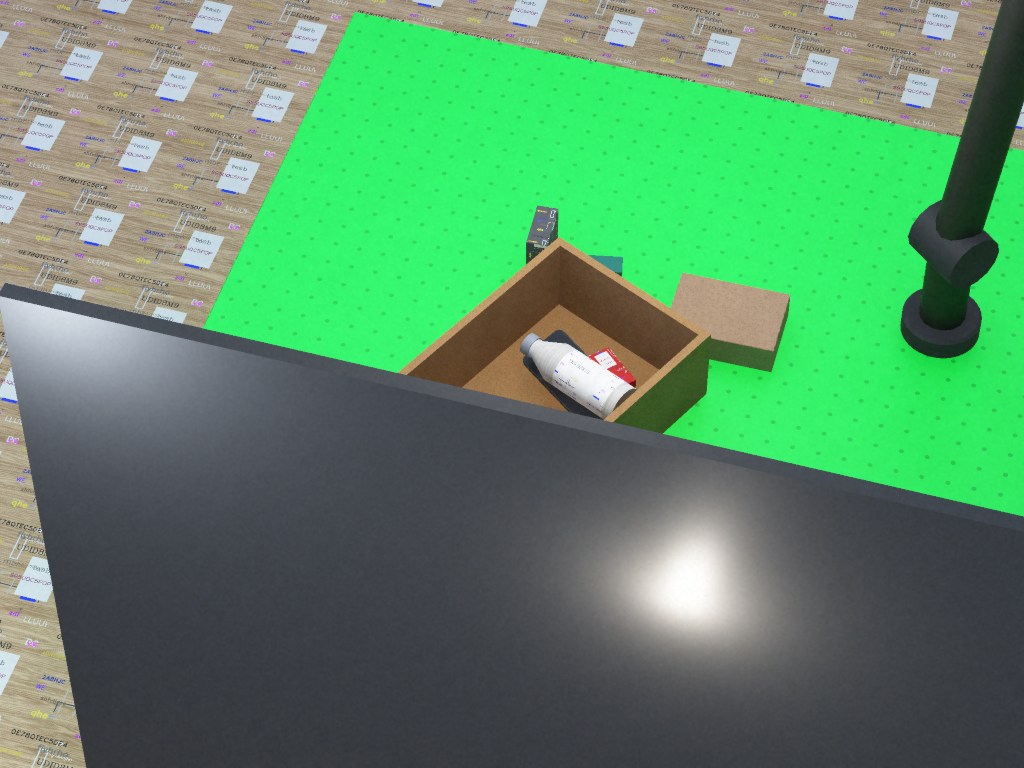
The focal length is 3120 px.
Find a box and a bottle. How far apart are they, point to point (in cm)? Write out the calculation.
Box: pixel (735, 319), depth ≈ 415.4 cm
Bottle: pixel (577, 375), depth ≈ 402.1 cm
Offset across the image ≈ 22.6 cm
Depth offset = 415.4 - 402.1 = 13.3 cm
Distance = √(offset across the image² + depth offset²) = √(22.6² + 13.3²) = 26.2 cm
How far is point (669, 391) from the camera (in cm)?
402.9
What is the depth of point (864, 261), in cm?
428.1
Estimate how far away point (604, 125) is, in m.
4.451
